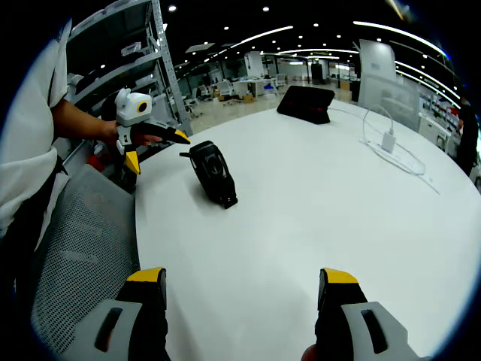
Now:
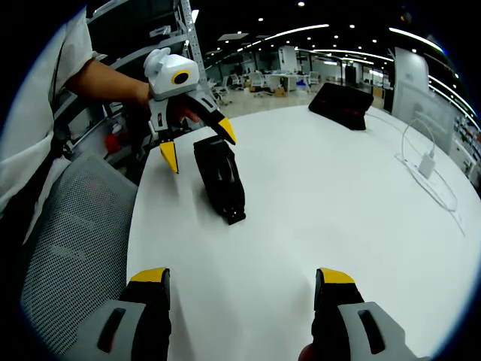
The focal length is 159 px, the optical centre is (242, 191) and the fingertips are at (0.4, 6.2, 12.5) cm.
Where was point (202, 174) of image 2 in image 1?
[197, 173]
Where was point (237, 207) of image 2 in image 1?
[230, 194]
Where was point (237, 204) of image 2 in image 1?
[230, 192]
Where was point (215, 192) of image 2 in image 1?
[211, 184]
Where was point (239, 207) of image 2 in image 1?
[232, 194]
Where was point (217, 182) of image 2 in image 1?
[213, 176]
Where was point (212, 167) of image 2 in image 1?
[207, 164]
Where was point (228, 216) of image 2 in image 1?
[223, 202]
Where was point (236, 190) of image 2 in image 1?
[228, 182]
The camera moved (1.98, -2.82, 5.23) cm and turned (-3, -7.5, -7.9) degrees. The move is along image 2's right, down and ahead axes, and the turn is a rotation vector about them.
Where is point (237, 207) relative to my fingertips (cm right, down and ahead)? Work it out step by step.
Match in image 1: (230, 194)
Lens distortion: small
Without the rotation = (230, 194) rotated by (3, 7.5, 7.9) degrees = (251, 185)
Shift in y = 185 - 207 = -22 px
Pixels from centre = 185 - 191 = -6 px
Depth = (focal length × move down - pixels from centre × move ahead) / shift = (159 × (-2.82) - (-6) × 5.23) / (-22) = (-448.38 - (-31.38)) / (-22) = -417 / (-22) = 19.0 cm
Right of the camera = (x - centre x) × depth / focal length = (237 - 242) × 19.0 / 159 = -0.6 cm
Down from the camera = (y - centre y) × depth / focal length = (207 - 191) × 19.0 / 159 = 1.9 cm
Offset = (right, down, depth) - fingertips = (-0.6, 1.9, 19.0) - (0.4, 6.2, 12.5) = (-1.0, -4.3, 6.5) cm
Would closing now pinch that exact spot? no
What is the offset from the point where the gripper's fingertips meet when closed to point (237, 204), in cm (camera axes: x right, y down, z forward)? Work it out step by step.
Match in image 1: (230, 192)
Lens distortion: small
Without the rotation = (230, 192) rotated by (3, 7.5, 7.9) degrees = (251, 183)
Shift in y = 183 - 204 = -21 px
Pixels from centre = 183 - 191 = -8 px
Depth = (focal length × move down - pixels from centre × move ahead) / shift = (159 × (-2.82) - (-8) × 5.23) / (-21) = (-448.38 - (-41.84)) / (-21) = -406.54 / (-21) = 19.4 cm
Right of the camera = (x - centre x) × depth / focal length = (237 - 242) × 19.4 / 159 = -0.6 cm
Down from the camera = (y - centre y) × depth / focal length = (204 - 191) × 19.4 / 159 = 1.6 cm
Offset = (right, down, depth) - fingertips = (-0.6, 1.6, 19.4) - (0.4, 6.2, 12.5) = (-1.0, -4.6, 6.9) cm
Would closing now pinch that exact spot? no
